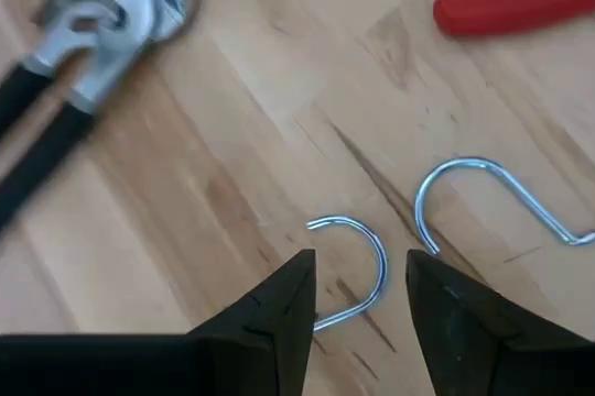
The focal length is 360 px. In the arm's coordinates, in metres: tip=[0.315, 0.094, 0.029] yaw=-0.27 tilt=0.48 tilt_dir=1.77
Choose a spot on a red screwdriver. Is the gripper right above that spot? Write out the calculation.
Red screwdriver: pixel (465, 17)
Spot straight below the gripper: (374, 252)
Error right in the picture ≈ 0.036 m
Error up in the picture ≈ 0.089 m
Picture right, in the arm's axes = (cos(yaw), sin(yaw)) = (cos(-0.27), sin(-0.27)) = (0.964, -0.267)
Picture up, in the arm's axes = (-sin(yaw), cos(yaw)) = (0.267, 0.964)
Move = error right × picture right + error up × picture up = 0.036 × (0.964, -0.267) + 0.089 × (0.267, 0.964) = (0.058, 0.076) m
Goal = tip + move = (0.315, 0.094) + (0.058, 0.076) = (0.373, 0.170) m
Distance to move = √(0.058² + 0.076²) = 0.096 m
Lined up (within 0.02 m)? 0.096 ≥ 0.02, so no
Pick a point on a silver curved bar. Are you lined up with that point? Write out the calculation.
Silver curved bar: pixel (467, 163)
Spot straight below the gripper: (374, 252)
Error right in the picture ≈ 0.037 m
Error up in the picture ≈ 0.035 m
Picture right, in the arm's axes = (cos(yaw), sin(yaw)) = (cos(-0.27), sin(-0.27)) = (0.964, -0.267)
Picture up, in the arm's axes = (-sin(yaw), cos(yaw)) = (0.267, 0.964)
Move = error right × picture right + error up × picture up = 0.037 × (0.964, -0.267) + 0.035 × (0.267, 0.964) = (0.045, 0.024) m
Goal = tip + move = (0.315, 0.094) + (0.045, 0.024) = (0.360, 0.118) m
Distance to move = √(0.045² + 0.024²) = 0.051 m
Lined up (within 0.02 m)? 0.051 ≥ 0.02, so no
